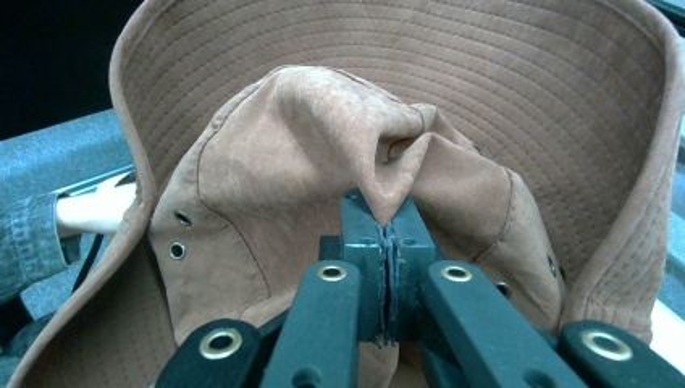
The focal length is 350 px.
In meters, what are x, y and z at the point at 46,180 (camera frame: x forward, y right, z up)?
(1.280, -1.087, 0.049)

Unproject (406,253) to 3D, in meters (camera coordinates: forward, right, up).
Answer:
(0.077, 0.014, -0.013)

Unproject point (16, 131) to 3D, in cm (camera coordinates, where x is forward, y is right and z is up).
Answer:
(125.6, -116.9, 22.3)

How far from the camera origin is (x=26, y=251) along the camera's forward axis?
37.4 centimetres

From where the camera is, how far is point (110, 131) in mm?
1456

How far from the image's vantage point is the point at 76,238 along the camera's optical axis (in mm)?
410

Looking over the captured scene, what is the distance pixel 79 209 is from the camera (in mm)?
392

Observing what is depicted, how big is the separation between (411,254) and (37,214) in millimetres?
461

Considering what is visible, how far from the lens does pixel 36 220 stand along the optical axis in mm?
377

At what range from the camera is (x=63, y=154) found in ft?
4.48

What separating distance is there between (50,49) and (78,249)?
3.486 ft

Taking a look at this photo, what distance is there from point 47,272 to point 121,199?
11.1 centimetres

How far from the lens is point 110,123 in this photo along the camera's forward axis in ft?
4.88

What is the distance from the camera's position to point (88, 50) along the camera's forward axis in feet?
3.80

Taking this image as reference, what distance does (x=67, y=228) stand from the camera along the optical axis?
0.39 m
